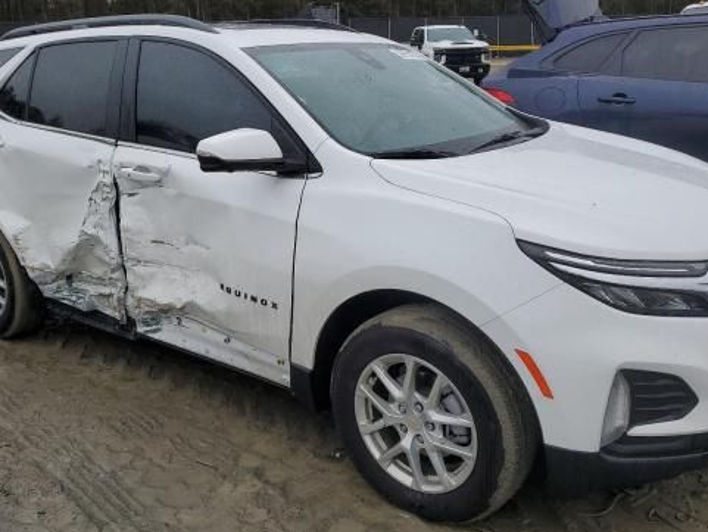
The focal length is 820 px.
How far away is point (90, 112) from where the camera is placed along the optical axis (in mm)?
3905

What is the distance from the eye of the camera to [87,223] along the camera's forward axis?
3.83 metres

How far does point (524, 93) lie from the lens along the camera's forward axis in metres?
6.29

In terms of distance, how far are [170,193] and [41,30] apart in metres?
1.67

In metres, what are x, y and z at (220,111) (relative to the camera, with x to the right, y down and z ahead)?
(-0.56, -0.64, 3.41)

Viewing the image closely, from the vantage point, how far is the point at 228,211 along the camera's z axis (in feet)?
10.6

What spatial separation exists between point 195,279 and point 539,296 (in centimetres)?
155

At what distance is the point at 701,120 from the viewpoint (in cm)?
557

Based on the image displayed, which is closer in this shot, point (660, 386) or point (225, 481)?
point (660, 386)

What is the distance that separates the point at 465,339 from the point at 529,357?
0.23 meters

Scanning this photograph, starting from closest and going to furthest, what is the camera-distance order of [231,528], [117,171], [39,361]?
[231,528] → [117,171] → [39,361]

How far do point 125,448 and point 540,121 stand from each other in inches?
94.6

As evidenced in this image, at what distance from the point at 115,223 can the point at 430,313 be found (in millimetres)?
1697

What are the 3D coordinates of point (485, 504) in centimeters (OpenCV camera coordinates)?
(43, 78, 272)

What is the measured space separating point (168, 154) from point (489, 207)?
1546 mm

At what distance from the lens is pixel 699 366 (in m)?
2.43

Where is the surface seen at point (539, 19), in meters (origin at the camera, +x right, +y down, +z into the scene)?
(1.49, -1.97, 6.58)

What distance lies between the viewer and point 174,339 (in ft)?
11.9

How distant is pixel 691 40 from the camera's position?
227 inches

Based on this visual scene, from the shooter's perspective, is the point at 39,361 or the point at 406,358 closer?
the point at 406,358

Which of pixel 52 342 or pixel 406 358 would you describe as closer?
pixel 406 358

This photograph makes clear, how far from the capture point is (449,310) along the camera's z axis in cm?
269

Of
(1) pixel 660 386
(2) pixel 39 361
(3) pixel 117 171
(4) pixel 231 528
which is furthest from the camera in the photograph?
(2) pixel 39 361
